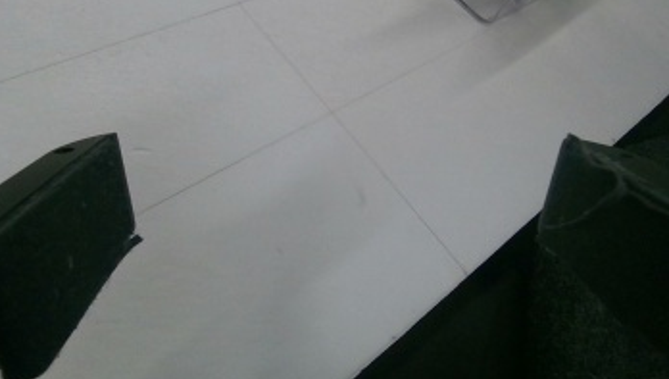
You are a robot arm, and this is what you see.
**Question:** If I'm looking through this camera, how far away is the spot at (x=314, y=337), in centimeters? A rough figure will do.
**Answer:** about 17 cm

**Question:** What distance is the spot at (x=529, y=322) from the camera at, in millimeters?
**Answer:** about 247 mm

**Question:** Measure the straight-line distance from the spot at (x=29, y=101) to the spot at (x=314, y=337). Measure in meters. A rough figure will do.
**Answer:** about 0.16 m

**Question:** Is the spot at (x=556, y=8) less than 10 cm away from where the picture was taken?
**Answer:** no

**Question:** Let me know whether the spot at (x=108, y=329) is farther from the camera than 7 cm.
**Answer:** yes

